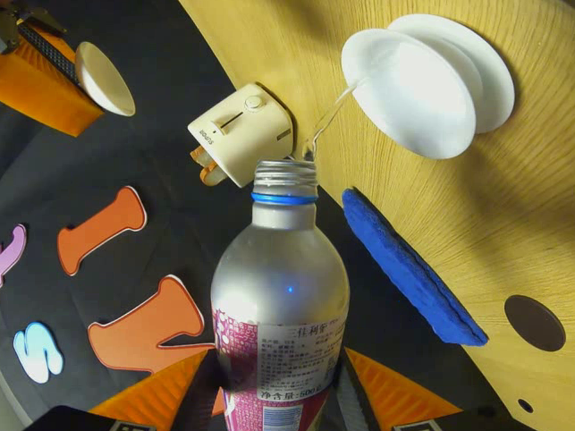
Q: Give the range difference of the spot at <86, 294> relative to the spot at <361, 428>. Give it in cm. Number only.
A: 46.8
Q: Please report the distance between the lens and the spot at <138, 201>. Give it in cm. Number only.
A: 54.0
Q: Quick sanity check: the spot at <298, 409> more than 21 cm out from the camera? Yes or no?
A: No
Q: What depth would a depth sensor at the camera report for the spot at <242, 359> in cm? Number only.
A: 9.8
